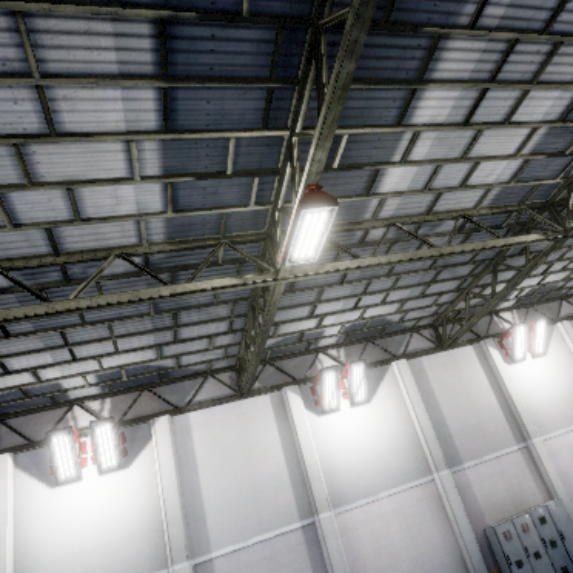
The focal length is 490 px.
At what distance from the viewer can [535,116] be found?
8949 mm

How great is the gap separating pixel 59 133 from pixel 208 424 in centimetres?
1078

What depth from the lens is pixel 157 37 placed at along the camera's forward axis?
6.01 metres

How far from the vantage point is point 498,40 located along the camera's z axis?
7.10m

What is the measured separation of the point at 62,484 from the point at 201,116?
1144 centimetres

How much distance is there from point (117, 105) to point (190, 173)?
170cm

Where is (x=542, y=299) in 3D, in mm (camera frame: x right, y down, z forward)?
(11129, 551, 20112)

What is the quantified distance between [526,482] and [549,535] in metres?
1.73

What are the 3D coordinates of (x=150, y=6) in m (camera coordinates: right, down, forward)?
(-1.51, -3.18, 5.65)

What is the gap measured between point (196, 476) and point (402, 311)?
8.09 metres

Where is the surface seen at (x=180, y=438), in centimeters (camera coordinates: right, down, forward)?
(-300, 443, 1544)

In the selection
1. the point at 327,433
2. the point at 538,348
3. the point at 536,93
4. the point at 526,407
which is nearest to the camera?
the point at 536,93

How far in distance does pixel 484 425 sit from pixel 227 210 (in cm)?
1288

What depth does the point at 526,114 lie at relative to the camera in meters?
8.84

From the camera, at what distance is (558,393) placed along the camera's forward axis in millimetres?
18034

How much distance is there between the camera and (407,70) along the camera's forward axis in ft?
23.8

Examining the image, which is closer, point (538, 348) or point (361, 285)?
point (361, 285)

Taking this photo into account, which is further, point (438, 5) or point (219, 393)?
point (219, 393)

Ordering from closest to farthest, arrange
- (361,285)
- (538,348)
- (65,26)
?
(65,26) → (361,285) → (538,348)

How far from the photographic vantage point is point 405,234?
11.9 m

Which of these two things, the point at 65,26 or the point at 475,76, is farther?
the point at 475,76

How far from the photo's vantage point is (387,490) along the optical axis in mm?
15500

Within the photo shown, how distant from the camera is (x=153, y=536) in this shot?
1415 cm
